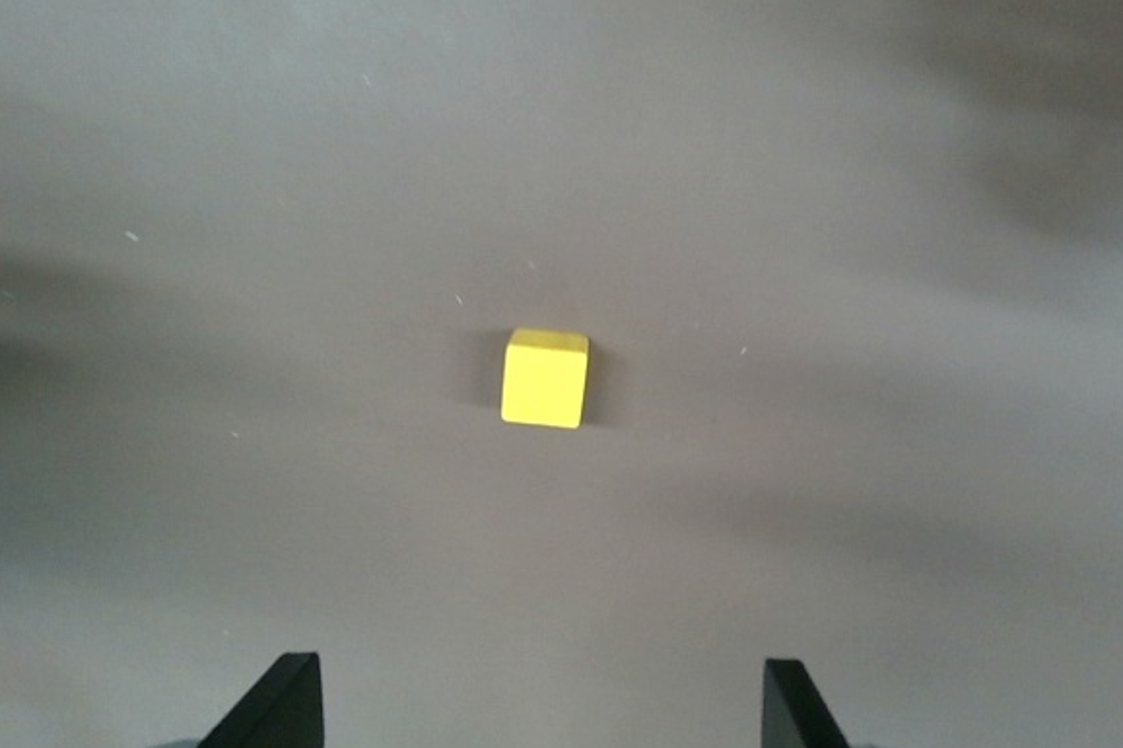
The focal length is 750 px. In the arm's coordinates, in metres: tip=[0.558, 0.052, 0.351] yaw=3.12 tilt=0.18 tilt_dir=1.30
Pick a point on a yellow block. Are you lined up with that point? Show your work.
Yellow block: pixel (544, 362)
Spot straight below the gripper: (600, 342)
Error right in the picture ≈ -0.033 m
Error up in the picture ≈ -0.003 m
Picture right, in the arm's axes = (cos(yaw), sin(yaw)) = (cos(3.12), sin(3.12)) = (-1.000, 0.022)
Picture up, in the arm's axes = (-sin(yaw), cos(yaw)) = (-0.022, -1.000)
Move = error right × picture right + error up × picture up = -0.033 × (-1.000, 0.022) + (-0.003) × (-0.022, -1.000) = (0.033, 0.002) m
Goal = tip + move = (0.558, 0.052) + (0.033, 0.002) = (0.591, 0.054) m
Length of the move = √(0.033² + 0.002²) = 0.033 m
Lined up (within 0.02 m)? 0.033 ≥ 0.02, so no
